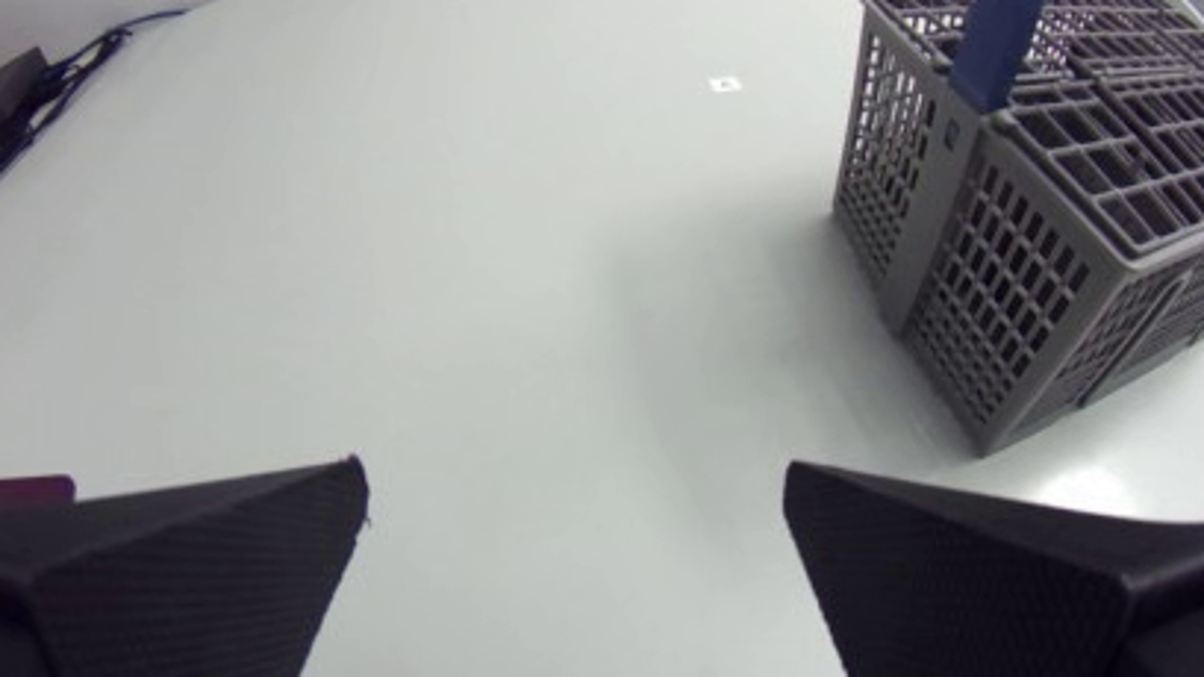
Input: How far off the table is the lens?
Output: 0.228 meters
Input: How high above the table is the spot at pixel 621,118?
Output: 0.000 meters
